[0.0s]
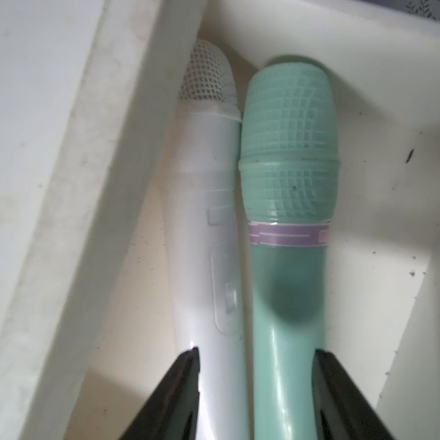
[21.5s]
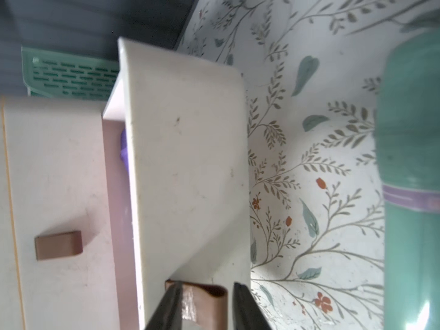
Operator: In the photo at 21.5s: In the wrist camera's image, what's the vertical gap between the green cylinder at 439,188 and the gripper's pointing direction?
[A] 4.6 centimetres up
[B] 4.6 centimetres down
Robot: A
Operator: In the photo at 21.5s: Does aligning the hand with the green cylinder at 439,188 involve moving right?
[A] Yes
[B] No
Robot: A
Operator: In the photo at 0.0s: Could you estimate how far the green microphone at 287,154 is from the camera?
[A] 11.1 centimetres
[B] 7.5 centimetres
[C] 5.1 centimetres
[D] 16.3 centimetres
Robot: A
